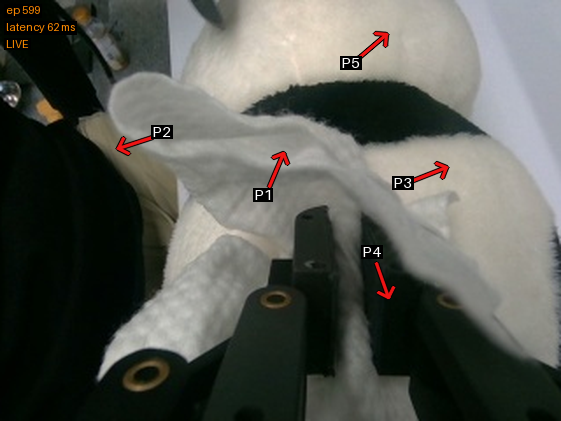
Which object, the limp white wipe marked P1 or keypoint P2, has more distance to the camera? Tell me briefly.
Keypoint P2, by depth.
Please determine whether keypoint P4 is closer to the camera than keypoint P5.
Yep.
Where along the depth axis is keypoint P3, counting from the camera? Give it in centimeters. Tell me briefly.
Its depth is about 11.3 centimeters.
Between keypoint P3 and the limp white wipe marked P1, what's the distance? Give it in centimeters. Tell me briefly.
5.0 centimeters or so.
